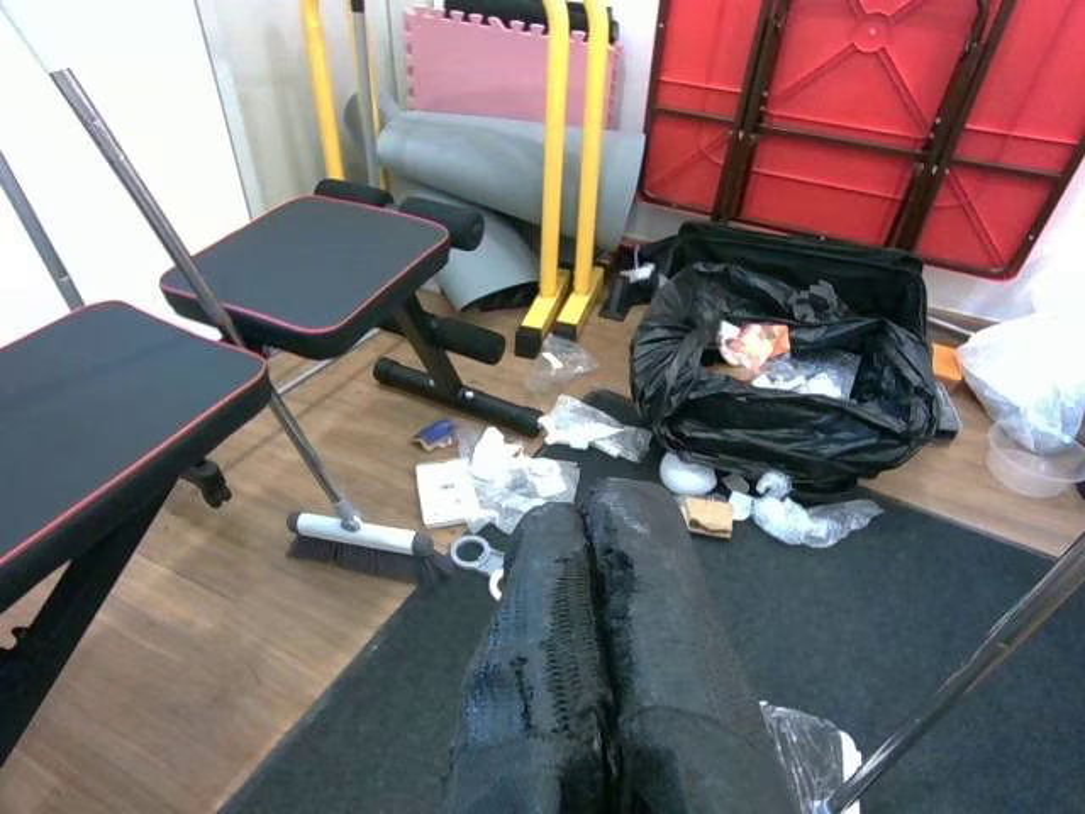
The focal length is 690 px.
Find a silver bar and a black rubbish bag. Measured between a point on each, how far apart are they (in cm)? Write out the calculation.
Silver bar: pixel (1038, 606), depth: about 52.2 cm
Black rubbish bag: pixel (733, 275), depth: about 133.3 cm
Gap across the image: about 40.8 cm
Depth gap = 133.3 - 52.2 = 81.1 cm
Distance = sqrt(gap across the image^2 + depth gap^2) = sqrt(40.8^2 + 81.1^2) = 90.8 cm
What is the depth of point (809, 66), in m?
1.370
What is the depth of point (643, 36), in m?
1.510
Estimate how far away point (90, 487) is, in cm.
58.0
